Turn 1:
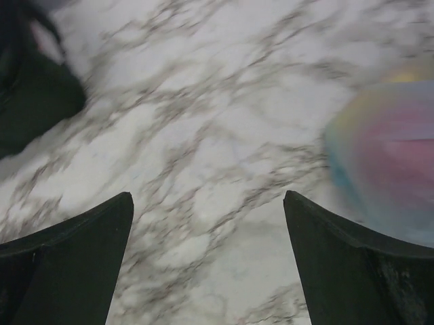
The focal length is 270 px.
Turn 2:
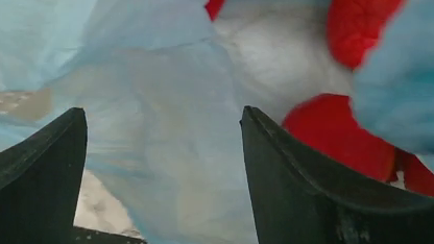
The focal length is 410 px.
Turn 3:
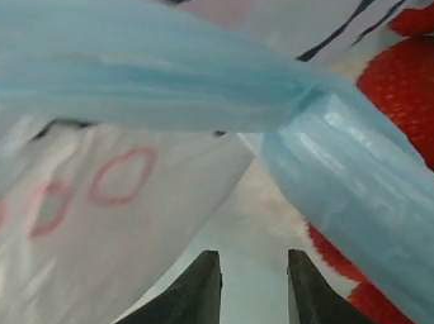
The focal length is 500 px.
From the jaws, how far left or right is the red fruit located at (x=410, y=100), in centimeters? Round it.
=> 5 right
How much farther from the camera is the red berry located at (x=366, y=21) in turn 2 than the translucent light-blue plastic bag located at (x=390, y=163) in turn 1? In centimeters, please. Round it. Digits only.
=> 8
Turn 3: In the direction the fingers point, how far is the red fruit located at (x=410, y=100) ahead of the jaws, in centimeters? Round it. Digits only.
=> 4
